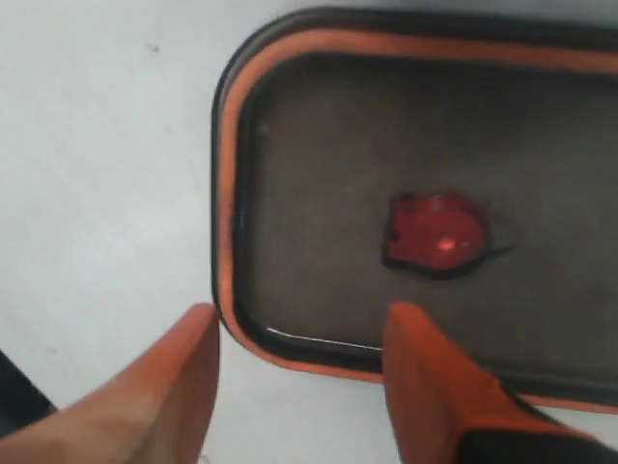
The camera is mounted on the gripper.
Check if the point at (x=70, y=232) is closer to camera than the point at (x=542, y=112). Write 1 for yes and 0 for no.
0
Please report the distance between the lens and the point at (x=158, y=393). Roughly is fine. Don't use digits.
eight centimetres
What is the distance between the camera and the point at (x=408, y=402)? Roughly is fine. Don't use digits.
ten centimetres
